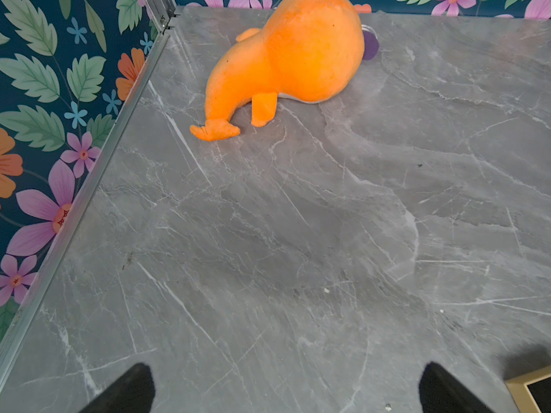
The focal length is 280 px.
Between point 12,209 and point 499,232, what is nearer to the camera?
point 499,232

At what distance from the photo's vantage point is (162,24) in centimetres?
51.4

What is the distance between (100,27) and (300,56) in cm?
31.5

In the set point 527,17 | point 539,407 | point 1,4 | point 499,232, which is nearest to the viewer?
point 539,407

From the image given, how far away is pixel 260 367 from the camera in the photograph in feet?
0.820

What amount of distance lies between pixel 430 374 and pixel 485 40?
1.500 ft

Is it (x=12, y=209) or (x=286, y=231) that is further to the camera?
(x=12, y=209)

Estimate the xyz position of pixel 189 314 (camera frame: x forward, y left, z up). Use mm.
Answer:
(279, 85, -102)

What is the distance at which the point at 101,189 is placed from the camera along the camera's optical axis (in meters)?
0.358

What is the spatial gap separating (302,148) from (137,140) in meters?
0.220

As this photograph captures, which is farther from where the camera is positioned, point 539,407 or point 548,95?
point 548,95

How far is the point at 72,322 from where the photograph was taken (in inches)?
11.55

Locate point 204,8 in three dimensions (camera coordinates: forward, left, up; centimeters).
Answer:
(49.4, 11.9, 31.4)

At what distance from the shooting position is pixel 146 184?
1.158 ft

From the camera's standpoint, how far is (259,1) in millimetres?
476

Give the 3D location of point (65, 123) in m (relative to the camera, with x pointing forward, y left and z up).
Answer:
(0.390, 0.277, 0.102)

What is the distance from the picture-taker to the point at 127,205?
0.344 m

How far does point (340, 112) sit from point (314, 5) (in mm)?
111

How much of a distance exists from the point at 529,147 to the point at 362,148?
0.185m

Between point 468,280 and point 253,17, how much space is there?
1.536 feet

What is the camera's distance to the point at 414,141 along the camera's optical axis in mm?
323

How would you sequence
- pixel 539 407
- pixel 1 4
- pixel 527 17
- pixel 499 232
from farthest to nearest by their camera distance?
pixel 527 17 → pixel 1 4 → pixel 499 232 → pixel 539 407

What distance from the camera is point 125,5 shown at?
45.9cm
